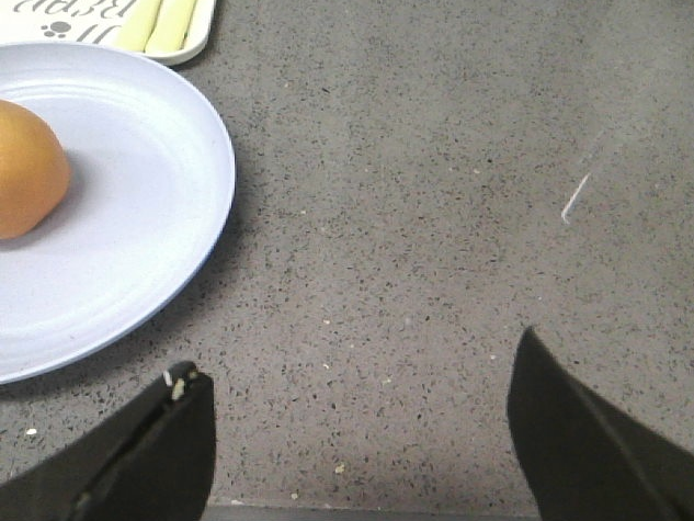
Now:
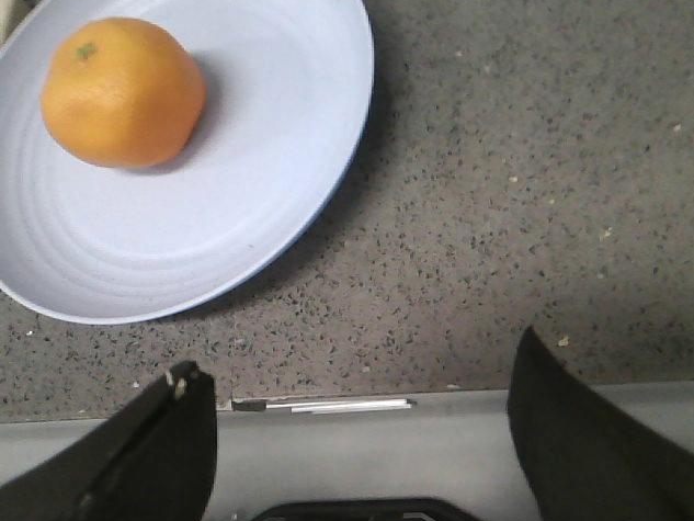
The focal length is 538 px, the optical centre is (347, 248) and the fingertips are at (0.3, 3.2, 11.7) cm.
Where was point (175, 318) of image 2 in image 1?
out of view
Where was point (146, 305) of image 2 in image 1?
out of view
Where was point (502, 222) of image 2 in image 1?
[311, 356]
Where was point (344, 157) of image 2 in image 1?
[187, 273]
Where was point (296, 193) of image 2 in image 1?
[132, 296]
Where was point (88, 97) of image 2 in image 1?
out of view
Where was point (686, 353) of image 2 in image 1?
[431, 491]
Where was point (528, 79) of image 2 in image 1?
[352, 246]
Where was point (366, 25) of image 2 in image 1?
[232, 171]
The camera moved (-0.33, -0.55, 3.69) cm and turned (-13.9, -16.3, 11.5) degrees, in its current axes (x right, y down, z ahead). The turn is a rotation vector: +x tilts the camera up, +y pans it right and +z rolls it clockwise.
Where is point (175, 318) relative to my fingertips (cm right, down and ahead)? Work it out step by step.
Same point in image 1: out of view, so can't triangulate
Estimated depth: about 25.9 cm
Right of the camera = (x - centre x) * depth / focal length = (175 - 347) * 25.9 / 538 = -8.3 cm
Down from the camera = (y - centre y) * depth / focal length = (318 - 248) * 25.9 / 538 = 3.4 cm
Offset = (right, down, depth) - fingertips = (-8.3, 3.4, 25.9) - (0.3, 3.2, 11.7) = (-8.6, 0.2, 14.2) cm
If I closed now, would that point be between the fingertips? no
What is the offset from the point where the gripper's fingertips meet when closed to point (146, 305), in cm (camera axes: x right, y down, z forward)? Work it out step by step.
Same point in image 1: out of view, so can't triangulate
Estimated depth: about 24.6 cm
Right of the camera = (x - centre x) * depth / focal length = (146 - 347) * 24.6 / 538 = -9.2 cm
Down from the camera = (y - centre y) * depth / focal length = (305 - 248) * 24.6 / 538 = 2.6 cm
Offset = (right, down, depth) - fingertips = (-9.2, 2.6, 24.6) - (0.3, 3.2, 11.7) = (-9.5, -0.6, 12.9) cm
If I closed now, would that point be between the fingertips? no
